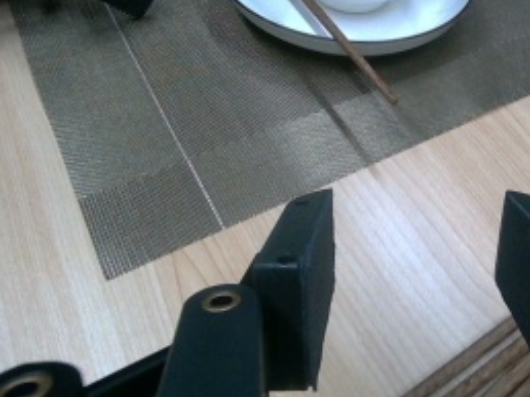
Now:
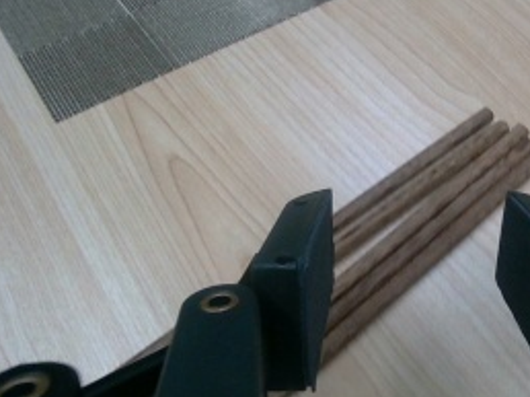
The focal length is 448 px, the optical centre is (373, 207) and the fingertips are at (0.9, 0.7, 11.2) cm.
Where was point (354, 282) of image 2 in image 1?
out of view
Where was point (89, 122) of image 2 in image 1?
[138, 283]
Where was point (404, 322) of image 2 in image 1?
out of view
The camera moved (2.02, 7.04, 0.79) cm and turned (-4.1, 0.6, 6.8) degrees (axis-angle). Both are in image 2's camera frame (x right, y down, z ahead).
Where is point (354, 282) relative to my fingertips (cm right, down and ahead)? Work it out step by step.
In image 1: out of view, so can't triangulate
Depth ≈ 16.3 cm
Right of the camera = (x − centre x) × depth / focal length = (354 − 373) × 16.3 / 448 = -0.7 cm
Down from the camera = (y − centre y) × depth / focal length = (282 − 207) × 16.3 / 448 = 2.7 cm
Offset = (right, down, depth) − fingertips = (-0.7, 2.7, 16.3) − (0.9, 0.7, 11.2) = (-1.6, 2.0, 5.1) cm
Between the fingers? no
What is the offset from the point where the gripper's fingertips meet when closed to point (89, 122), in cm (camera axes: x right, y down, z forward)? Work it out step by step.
In image 1: (138, 283)
Lens distortion: small
Corrected for the turn = (138, 283) rotated by (4.1, -0.6, -6.8) degrees = (144, 278)
Disparity in y = 278 − 122 = 156 px
Pixels from centre = 278 − 207 = 71 px
Depth = (focal length × move down − pixels from centre × move ahead) / disparity = (448 × 7.04 − 71 × 0.79) / 156 = (3153.92 − 56.09) / 156 = 3097.83 / 156 = 19.9 cm
Right of the camera ≈ -12.8 cm
Down from the camera ≈ -3.8 cm
Offset = (right, down, depth) − fingertips = (-12.8, -3.8, 19.9) − (0.9, 0.7, 11.2) = (-13.7, -4.5, 8.7) cm
Between the fingers? no
